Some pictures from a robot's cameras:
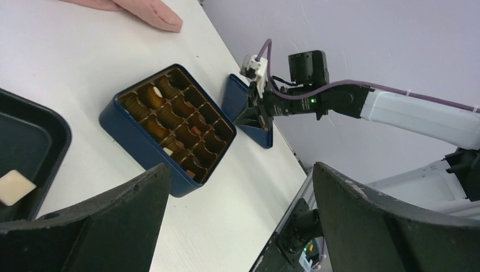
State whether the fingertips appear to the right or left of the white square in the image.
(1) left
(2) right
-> (2)
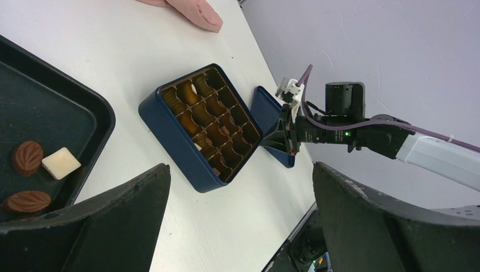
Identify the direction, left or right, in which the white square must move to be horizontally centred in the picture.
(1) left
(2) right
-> (2)
